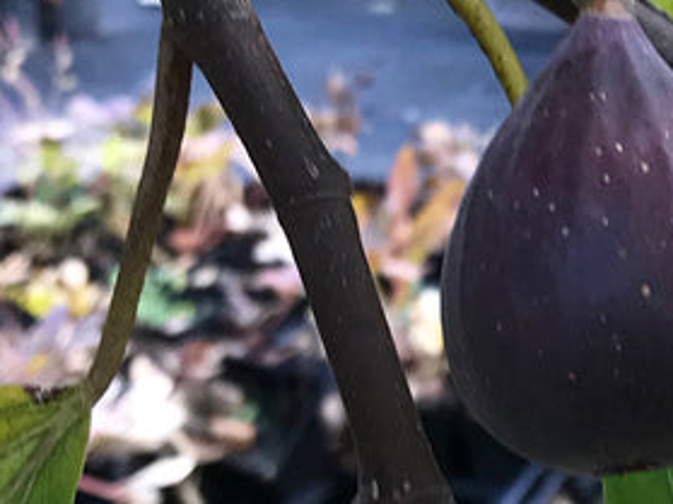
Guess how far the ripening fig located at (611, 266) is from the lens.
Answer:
~9.9 inches
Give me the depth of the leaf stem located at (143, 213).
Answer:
~12.4 inches
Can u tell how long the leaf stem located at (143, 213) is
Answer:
~2.1 inches
